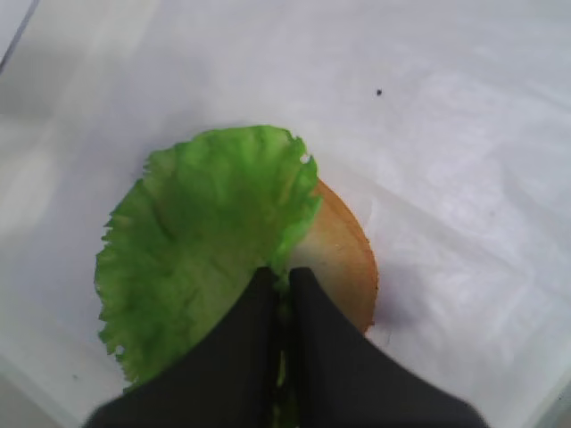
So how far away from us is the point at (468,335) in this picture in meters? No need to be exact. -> 0.16
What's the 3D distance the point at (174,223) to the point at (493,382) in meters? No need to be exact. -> 0.13
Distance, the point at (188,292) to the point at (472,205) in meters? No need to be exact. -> 0.11
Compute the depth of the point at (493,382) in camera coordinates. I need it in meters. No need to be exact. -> 0.16
